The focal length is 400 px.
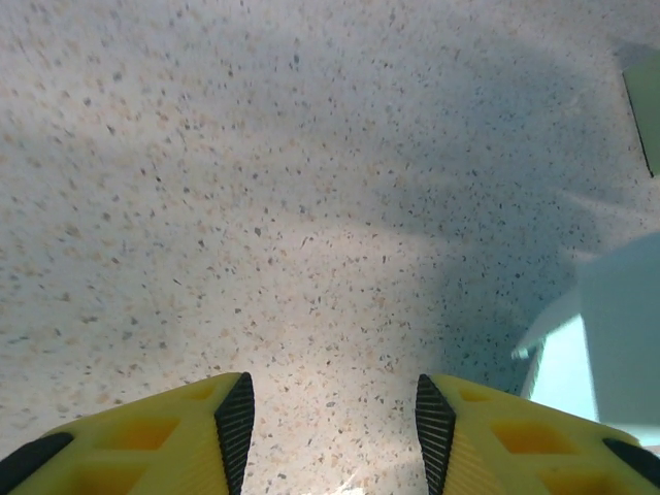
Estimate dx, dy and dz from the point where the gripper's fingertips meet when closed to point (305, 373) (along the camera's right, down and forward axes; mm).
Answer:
(-13, 28, 103)

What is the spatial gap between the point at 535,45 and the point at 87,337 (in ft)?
1.23

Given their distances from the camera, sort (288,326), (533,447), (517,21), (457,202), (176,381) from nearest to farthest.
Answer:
(533,447), (176,381), (288,326), (457,202), (517,21)

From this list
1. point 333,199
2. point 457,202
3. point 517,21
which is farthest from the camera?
point 517,21

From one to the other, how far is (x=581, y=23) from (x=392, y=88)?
0.792 feet

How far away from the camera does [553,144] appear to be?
0.31 m

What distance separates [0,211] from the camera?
0.518ft

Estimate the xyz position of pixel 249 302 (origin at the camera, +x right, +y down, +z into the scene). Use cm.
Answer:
(-3.9, 2.7, 19.1)

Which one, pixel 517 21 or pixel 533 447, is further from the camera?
pixel 517 21

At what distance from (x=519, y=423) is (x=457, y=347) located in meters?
0.17

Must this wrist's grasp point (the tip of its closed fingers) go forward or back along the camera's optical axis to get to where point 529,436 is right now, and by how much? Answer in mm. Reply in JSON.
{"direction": "back", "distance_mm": 24}

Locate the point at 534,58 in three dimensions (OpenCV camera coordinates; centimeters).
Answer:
(16.6, -15.3, 32.3)

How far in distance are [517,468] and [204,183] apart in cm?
17.5

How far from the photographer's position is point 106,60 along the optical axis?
7.31 inches

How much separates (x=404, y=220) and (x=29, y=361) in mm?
191

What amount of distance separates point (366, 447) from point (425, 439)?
12.8cm

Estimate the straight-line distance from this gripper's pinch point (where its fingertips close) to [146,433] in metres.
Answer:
0.04

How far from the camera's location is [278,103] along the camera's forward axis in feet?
0.72

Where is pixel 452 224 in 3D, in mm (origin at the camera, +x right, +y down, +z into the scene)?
(77, -14, 253)

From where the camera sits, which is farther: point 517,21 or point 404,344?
point 517,21

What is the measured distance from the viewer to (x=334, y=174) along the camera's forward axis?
0.22 m

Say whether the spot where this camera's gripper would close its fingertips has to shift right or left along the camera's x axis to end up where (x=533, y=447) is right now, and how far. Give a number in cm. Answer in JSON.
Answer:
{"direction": "right", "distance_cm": 3.4}

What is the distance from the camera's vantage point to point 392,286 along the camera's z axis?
226 millimetres

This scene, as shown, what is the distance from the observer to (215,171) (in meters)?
0.20

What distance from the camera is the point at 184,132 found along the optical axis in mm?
194

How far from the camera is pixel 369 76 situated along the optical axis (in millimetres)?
249
